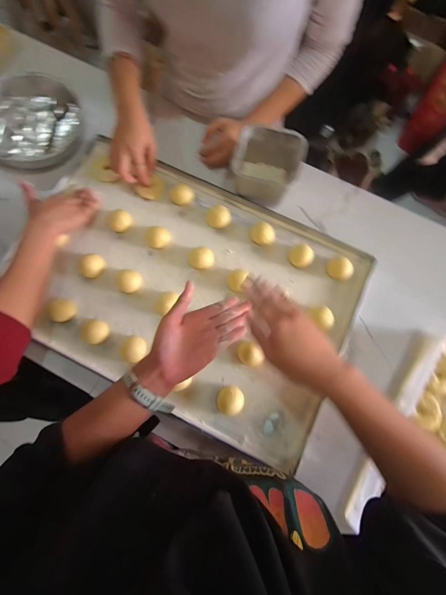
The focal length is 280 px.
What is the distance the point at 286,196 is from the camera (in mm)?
573

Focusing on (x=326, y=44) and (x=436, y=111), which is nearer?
(x=326, y=44)

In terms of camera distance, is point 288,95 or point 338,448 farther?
point 288,95

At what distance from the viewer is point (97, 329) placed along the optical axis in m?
0.477

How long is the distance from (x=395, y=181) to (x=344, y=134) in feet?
1.390

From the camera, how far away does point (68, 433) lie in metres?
0.341

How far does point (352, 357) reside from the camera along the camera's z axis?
1.642 feet

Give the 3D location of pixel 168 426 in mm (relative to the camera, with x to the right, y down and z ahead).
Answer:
(-89, 214, 468)

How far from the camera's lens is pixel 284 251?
0.546 meters

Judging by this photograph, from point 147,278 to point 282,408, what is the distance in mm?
335

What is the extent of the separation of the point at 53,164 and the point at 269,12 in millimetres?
466

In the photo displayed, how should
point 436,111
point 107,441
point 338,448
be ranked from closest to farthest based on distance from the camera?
point 107,441
point 338,448
point 436,111

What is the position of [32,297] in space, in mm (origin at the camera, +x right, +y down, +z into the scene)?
(-269, 0, 399)

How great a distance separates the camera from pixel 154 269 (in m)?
0.536

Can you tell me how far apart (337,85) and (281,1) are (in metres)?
0.911

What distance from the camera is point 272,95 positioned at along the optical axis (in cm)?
56.6

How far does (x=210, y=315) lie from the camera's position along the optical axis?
397 mm

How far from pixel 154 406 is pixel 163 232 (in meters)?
0.311

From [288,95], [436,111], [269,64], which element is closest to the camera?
[269,64]

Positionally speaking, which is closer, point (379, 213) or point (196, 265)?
point (196, 265)

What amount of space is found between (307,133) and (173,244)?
114.2 cm

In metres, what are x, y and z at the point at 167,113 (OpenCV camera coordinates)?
(-0.124, -0.408, 0.629)

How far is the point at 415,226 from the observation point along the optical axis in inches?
22.58
